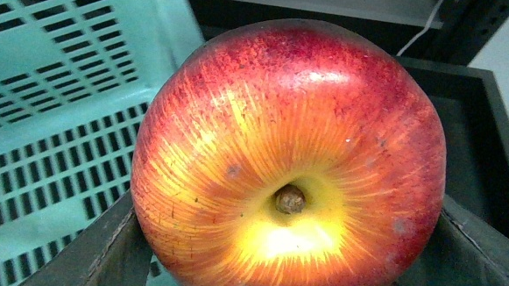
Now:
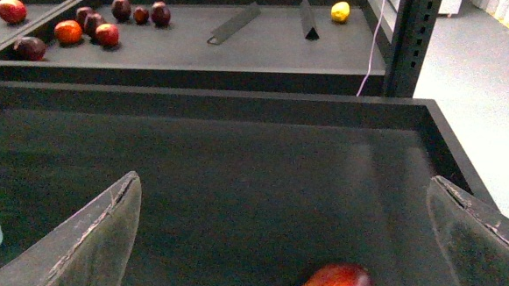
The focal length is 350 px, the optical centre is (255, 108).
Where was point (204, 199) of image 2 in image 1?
hidden
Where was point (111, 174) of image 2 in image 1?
hidden
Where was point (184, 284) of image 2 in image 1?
hidden
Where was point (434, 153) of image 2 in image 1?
[479, 137]
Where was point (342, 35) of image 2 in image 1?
out of view
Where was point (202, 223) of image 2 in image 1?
hidden
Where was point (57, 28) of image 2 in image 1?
out of view
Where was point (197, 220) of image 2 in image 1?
hidden
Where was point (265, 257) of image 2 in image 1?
hidden
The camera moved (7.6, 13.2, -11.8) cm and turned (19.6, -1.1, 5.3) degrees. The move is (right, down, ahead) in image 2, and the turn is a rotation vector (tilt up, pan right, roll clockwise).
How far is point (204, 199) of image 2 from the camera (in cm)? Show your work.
Same point in image 1: hidden, so can't triangulate
Depth by eye ≈ 62.6 cm
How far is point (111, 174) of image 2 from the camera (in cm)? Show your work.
Same point in image 1: hidden, so can't triangulate
Depth by eye ≈ 68.4 cm
